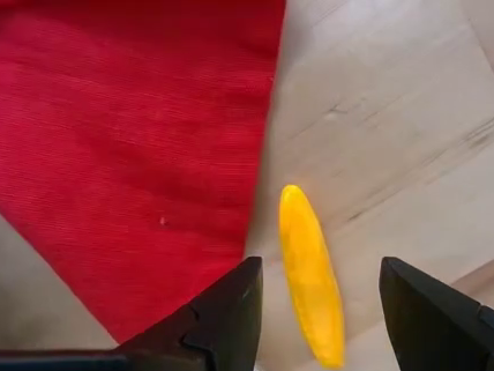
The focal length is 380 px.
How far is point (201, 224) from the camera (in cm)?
11.6
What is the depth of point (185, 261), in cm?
11.8
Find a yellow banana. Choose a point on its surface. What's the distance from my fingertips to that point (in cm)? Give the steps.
Where the fingertips would meet: pixel (329, 276), depth ≈ 11.0 cm
Yellow banana: pixel (311, 277), depth ≈ 12.1 cm
Ahead = object depth - fingertip depth = 12.1 - 11.0 = 1.1 cm
Right of the fingertips ≈ -0.5 cm
Down from the fingertips ≈ 0.2 cm
Total distance = √(ahead² + right² + down²) = √(1.1² + (-0.5)² + 0.2²) = 1.2 cm
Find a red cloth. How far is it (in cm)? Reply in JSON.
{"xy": [96, 97], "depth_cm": 10.4}
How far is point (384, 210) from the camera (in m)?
0.12
